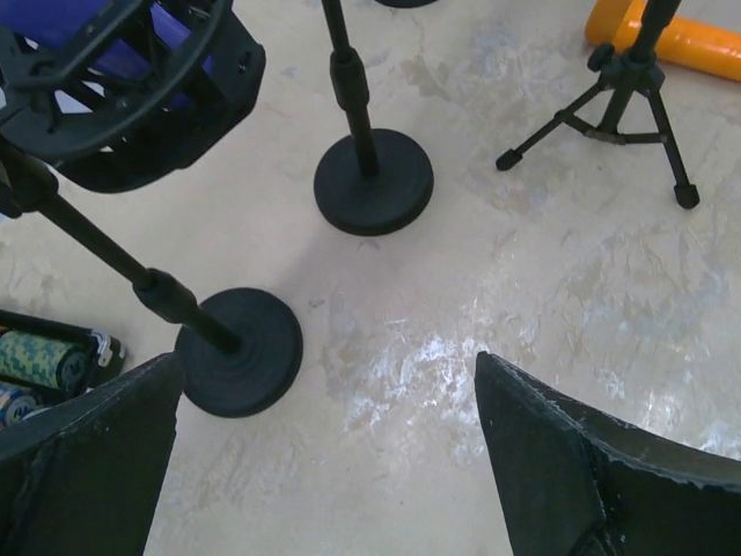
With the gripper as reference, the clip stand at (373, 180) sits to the right.
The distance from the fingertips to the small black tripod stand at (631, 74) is 34 cm.
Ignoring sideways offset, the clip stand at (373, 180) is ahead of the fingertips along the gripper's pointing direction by 28 cm.
